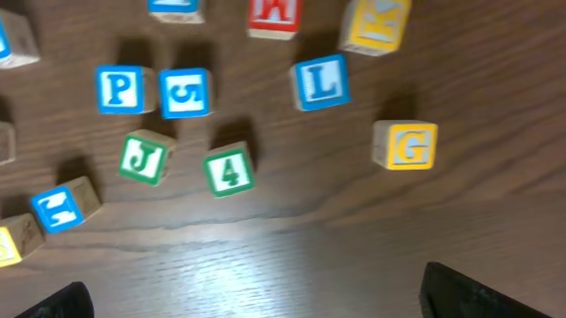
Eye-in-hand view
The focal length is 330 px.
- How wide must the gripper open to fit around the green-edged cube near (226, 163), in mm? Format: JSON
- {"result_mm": 32}
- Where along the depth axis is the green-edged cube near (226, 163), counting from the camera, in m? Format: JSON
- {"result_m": 0.222}
